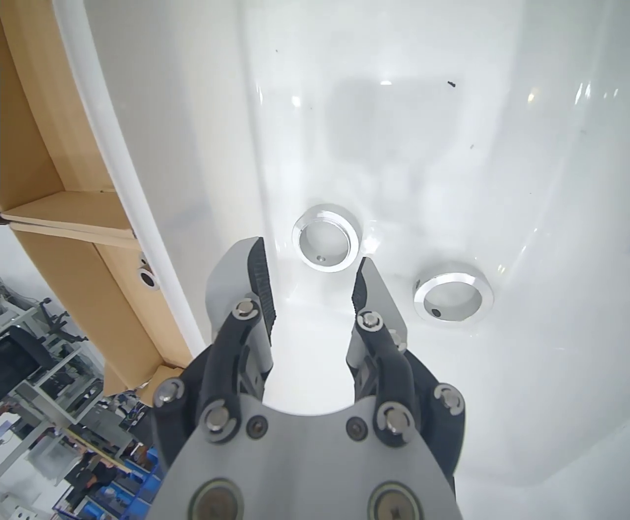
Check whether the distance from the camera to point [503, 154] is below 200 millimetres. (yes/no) Yes
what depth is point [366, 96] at ~126 millimetres
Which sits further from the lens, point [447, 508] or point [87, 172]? Point [87, 172]
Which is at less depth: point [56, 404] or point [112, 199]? Point [112, 199]
